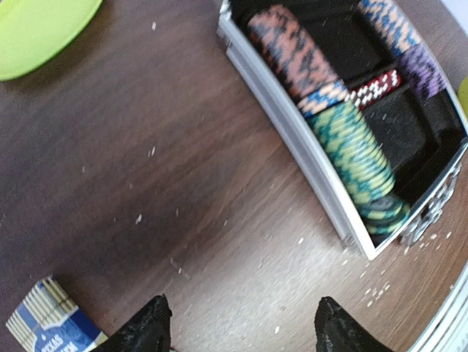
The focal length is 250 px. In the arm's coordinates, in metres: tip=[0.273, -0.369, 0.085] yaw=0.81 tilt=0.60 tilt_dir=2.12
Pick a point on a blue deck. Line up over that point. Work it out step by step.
Blue deck: pixel (51, 326)
Spot straight below the gripper: (224, 275)
Error right in the picture ~ -0.127 m
Error up in the picture ~ -0.044 m
Picture right, in the arm's axes = (cos(yaw), sin(yaw)) = (cos(0.81), sin(0.81)) = (0.689, 0.724)
Picture up, in the arm's axes = (-sin(yaw), cos(yaw)) = (-0.724, 0.689)
Move = error right * picture right + error up * picture up = -0.127 * (0.689, 0.724) + (-0.044) * (-0.724, 0.689) = (-0.056, -0.122) m
Goal = tip + move = (0.273, -0.369) + (-0.056, -0.122) = (0.217, -0.491) m
Distance to move = sqrt((-0.056)**2 + (-0.122)**2) = 0.134 m
Lined up already (within 0.02 m)? 0.134 >= 0.02, so no
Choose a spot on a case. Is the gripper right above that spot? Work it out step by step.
Case: pixel (291, 133)
Spot straight below the gripper: (224, 275)
Error right in the picture ~ 0.042 m
Error up in the picture ~ 0.097 m
Picture right, in the arm's axes = (cos(yaw), sin(yaw)) = (cos(0.81), sin(0.81)) = (0.689, 0.724)
Picture up, in the arm's axes = (-sin(yaw), cos(yaw)) = (-0.724, 0.689)
Move = error right * picture right + error up * picture up = 0.042 * (0.689, 0.724) + 0.097 * (-0.724, 0.689) = (-0.041, 0.097) m
Goal = tip + move = (0.273, -0.369) + (-0.041, 0.097) = (0.232, -0.272) m
Distance to move = sqrt((-0.041)**2 + 0.097**2) = 0.105 m
Lined up (within 0.02 m)? 0.105 >= 0.02, so no
